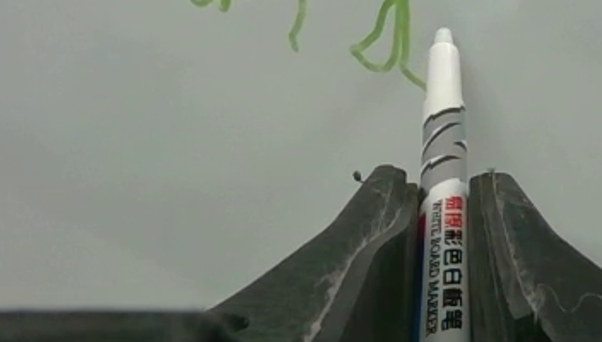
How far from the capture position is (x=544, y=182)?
7.62 inches

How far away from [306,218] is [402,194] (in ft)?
0.386

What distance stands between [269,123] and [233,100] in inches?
0.52

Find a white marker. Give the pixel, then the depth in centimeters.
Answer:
(442, 120), 14.8 centimeters

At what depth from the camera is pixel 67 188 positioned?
0.285m

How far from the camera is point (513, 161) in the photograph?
0.196 m

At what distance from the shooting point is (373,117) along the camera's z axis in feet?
0.696

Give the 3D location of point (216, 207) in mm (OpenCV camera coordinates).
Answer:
(-26, 11, 256)

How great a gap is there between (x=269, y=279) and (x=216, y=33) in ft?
0.475

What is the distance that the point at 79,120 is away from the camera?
0.266m

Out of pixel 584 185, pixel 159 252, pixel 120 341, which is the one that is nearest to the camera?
pixel 120 341

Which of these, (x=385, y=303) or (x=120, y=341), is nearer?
(x=120, y=341)

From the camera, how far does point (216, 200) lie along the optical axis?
0.254m

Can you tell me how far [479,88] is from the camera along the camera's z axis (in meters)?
0.191

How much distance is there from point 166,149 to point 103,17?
1.79 inches

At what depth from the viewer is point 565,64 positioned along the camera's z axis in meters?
0.177

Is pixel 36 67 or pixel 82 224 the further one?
pixel 82 224

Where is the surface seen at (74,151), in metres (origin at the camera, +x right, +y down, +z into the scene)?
(-0.075, -0.008, 0.274)
